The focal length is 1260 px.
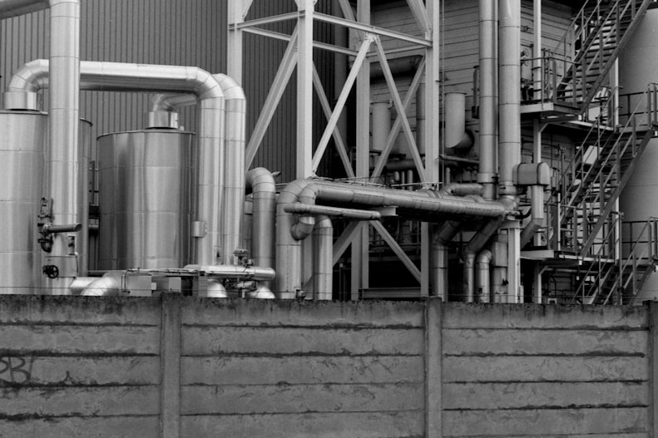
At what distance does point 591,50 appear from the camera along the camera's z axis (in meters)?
34.0

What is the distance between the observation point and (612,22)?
3407cm

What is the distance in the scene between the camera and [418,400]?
612 inches

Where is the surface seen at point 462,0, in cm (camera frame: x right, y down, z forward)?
(350, -572, 3305)

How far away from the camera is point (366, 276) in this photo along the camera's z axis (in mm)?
32072

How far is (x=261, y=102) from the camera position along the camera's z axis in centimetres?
3174

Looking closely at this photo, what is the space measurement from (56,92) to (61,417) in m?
10.3

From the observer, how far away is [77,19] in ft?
77.0

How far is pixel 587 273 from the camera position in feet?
105

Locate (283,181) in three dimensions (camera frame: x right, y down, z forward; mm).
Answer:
(-1186, -970, 32595)

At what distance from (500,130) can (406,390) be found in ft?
51.9

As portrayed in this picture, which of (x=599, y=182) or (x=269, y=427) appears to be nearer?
(x=269, y=427)

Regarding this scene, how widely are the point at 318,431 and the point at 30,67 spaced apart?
12.2 metres

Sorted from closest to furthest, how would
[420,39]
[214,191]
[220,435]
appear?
1. [220,435]
2. [214,191]
3. [420,39]

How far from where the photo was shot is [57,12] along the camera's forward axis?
2332cm

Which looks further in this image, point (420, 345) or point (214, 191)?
point (214, 191)

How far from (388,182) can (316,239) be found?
20.8 ft

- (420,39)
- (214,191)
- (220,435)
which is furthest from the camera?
(420,39)

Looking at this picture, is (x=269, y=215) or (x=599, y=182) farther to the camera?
(x=599, y=182)

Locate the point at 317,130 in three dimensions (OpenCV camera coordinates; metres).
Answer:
(-0.31, -2.33, 33.32)

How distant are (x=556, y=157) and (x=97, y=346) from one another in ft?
73.6

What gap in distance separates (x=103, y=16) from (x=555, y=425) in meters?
16.2

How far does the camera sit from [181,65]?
29867 millimetres
